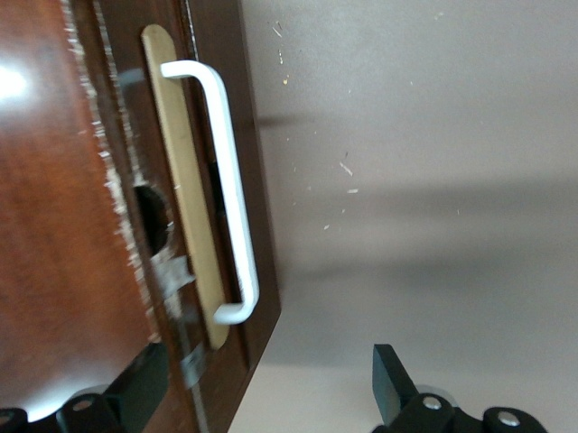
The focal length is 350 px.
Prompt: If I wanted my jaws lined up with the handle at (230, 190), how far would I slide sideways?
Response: left by 2.5 cm

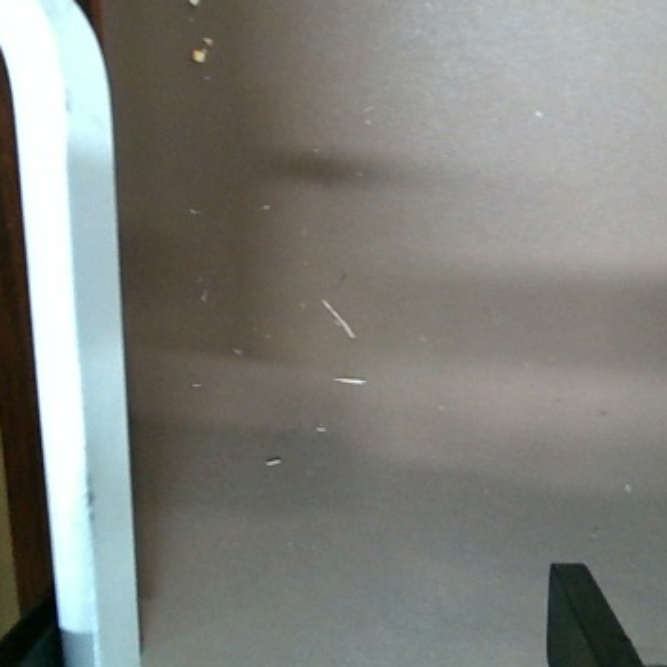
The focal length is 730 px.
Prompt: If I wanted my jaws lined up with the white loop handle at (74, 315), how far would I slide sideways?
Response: left by 3.7 cm

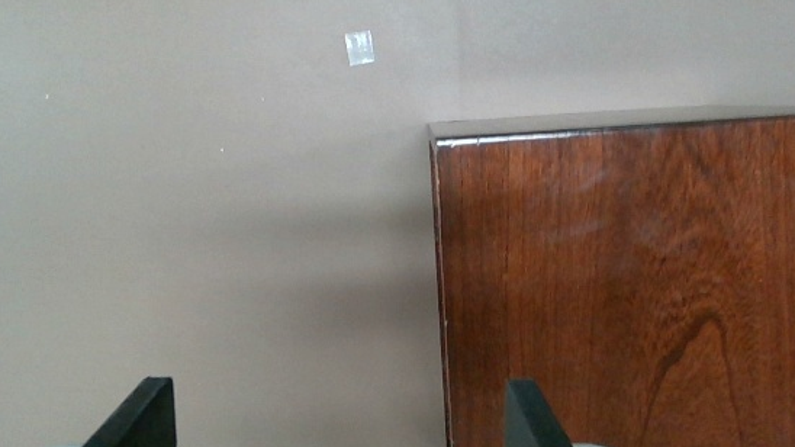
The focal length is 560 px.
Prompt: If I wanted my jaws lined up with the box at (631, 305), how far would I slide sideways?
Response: right by 16.4 cm

